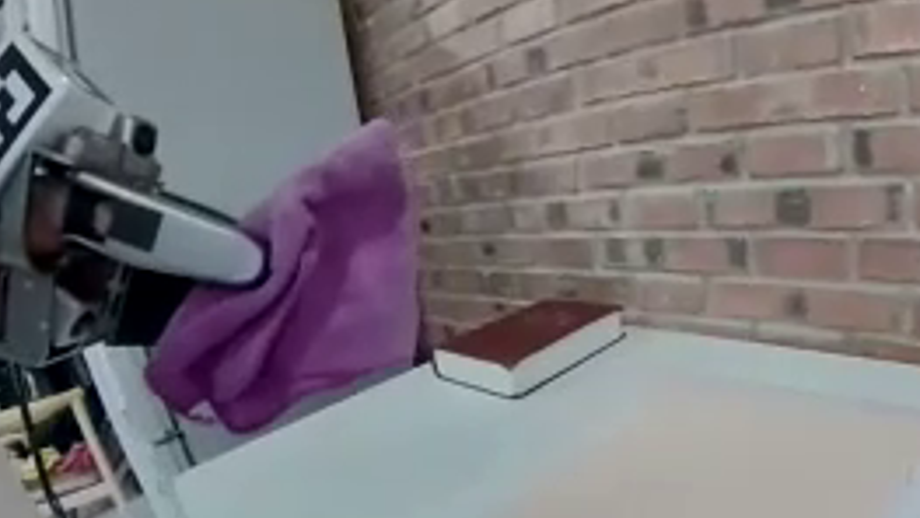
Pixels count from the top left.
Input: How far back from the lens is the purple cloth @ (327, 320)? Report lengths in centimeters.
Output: It's about 25.2 cm away.
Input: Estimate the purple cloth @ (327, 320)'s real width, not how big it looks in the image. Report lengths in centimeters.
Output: I'd estimate 9.5 cm.
